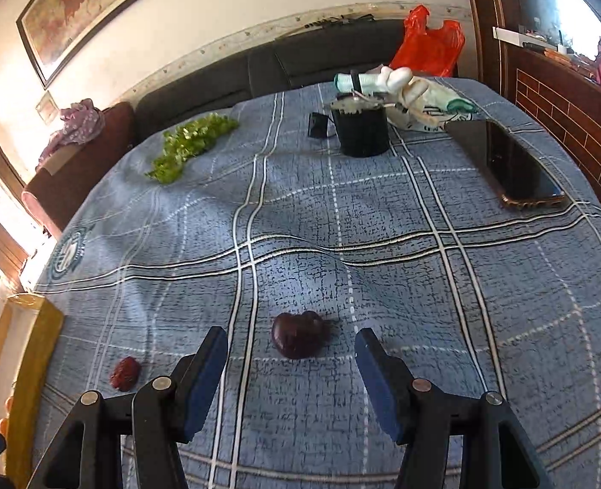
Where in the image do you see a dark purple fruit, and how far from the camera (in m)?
[298,336], 0.132 m

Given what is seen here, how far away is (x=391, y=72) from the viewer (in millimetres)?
226

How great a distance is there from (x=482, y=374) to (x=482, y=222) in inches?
4.42

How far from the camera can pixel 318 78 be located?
111.3cm

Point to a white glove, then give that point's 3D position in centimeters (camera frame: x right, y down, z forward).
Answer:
(401, 82), at (10.5, -17.0, 22.0)

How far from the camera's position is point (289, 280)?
16.7 centimetres

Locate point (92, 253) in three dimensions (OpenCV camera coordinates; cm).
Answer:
(-29.7, 0.7, 29.0)

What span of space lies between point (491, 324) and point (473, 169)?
0.150 m

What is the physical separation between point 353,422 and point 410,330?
56 mm

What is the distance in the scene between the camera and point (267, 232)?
0.190 metres

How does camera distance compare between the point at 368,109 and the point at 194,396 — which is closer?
the point at 194,396

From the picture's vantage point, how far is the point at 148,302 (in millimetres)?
196

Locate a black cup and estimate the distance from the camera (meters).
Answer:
(362,131), 0.238 meters

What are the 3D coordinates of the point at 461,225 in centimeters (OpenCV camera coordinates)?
(11.9, -1.6, 16.8)

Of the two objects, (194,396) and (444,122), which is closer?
(194,396)

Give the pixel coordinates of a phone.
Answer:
(515,165)

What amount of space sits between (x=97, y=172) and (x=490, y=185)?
168.7 cm

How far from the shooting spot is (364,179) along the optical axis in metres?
0.221

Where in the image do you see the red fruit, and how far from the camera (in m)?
[124,373], 0.146 m

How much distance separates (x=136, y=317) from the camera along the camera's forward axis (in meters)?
0.192

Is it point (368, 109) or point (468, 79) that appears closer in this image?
point (368, 109)

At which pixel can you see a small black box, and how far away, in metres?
(318, 124), 0.288 metres

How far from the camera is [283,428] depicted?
115 millimetres
